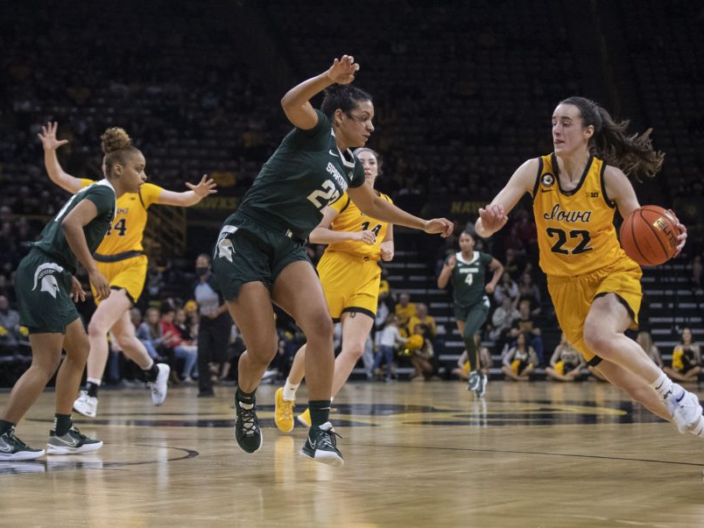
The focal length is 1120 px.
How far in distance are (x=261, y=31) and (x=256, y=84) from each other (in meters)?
1.86

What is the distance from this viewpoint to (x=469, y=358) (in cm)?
1417

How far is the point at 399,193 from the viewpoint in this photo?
24120 millimetres

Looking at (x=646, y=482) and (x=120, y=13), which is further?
(x=120, y=13)

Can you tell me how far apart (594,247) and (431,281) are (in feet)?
57.1

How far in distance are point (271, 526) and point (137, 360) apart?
21.5ft

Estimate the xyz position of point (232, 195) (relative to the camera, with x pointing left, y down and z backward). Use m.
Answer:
(2.50, -1.43, -23.54)

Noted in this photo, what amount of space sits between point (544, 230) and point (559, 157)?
0.41 m

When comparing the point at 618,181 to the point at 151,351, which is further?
the point at 151,351

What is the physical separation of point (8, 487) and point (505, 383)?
517 inches

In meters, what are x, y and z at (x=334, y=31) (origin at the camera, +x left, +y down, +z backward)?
(0.47, -6.33, -30.67)

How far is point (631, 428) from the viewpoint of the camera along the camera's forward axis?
789 cm

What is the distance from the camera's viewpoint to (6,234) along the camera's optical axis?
1909cm

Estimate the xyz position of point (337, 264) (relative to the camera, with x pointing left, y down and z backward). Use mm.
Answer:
(102, 0, -7903)

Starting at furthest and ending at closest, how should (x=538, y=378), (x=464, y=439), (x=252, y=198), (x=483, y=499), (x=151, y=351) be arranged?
(x=538, y=378) → (x=151, y=351) → (x=464, y=439) → (x=252, y=198) → (x=483, y=499)

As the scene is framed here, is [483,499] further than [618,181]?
No

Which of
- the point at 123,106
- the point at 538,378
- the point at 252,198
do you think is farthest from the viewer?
the point at 123,106

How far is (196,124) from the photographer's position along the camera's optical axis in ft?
87.9

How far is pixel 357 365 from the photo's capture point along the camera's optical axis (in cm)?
2034

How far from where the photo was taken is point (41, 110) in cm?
2574

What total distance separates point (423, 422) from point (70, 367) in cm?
321

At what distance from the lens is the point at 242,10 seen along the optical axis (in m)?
30.2

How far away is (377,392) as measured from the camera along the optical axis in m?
14.1
